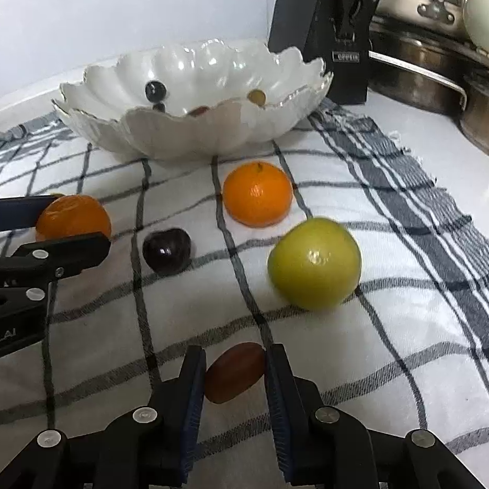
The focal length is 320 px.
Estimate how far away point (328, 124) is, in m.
0.324
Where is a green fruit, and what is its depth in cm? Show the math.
Position in the image: (315, 262)
Endpoints: (285, 297), (349, 233)
Apparent size = sqrt((349 - 285)^2 + (297 - 233)^2) = 91 px
Real size ≈ 4.5 cm
Depth = focal length * real size / apparent size = 320 * 4.5 / 91 = 15.8 cm
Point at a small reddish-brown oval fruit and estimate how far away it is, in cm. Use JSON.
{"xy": [240, 365], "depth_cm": 11.8}
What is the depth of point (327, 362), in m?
0.151
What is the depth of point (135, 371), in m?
0.150
